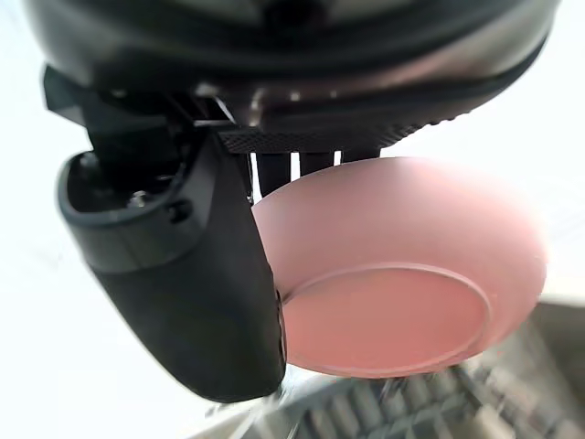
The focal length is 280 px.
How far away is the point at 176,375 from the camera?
65mm

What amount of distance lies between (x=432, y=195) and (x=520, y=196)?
35 mm

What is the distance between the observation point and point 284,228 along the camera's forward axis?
94 millimetres

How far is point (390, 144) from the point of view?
0.251ft

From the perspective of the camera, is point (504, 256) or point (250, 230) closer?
point (250, 230)

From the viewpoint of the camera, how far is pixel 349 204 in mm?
92

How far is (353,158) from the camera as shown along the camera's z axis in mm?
101

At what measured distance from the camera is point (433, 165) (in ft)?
0.298

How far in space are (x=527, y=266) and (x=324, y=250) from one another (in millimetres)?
79

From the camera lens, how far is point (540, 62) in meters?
0.462

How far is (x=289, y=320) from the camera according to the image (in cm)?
12.3

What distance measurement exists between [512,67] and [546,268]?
0.090m

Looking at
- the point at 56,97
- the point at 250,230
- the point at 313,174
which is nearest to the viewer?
the point at 56,97

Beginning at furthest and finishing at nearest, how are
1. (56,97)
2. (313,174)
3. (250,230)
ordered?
(313,174), (250,230), (56,97)

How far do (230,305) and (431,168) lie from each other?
0.247 ft

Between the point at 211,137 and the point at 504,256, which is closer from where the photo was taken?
the point at 211,137

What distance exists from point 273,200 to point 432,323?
0.307 ft

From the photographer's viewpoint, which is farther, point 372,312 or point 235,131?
point 372,312

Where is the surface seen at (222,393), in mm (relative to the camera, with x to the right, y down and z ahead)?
(-20, 46, 74)

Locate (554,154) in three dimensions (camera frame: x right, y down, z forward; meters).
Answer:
(0.415, -0.112, 0.443)

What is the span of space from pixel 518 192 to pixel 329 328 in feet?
0.304

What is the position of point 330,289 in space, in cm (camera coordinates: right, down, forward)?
(1.4, 2.8, 11.8)

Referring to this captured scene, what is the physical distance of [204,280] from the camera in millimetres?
54
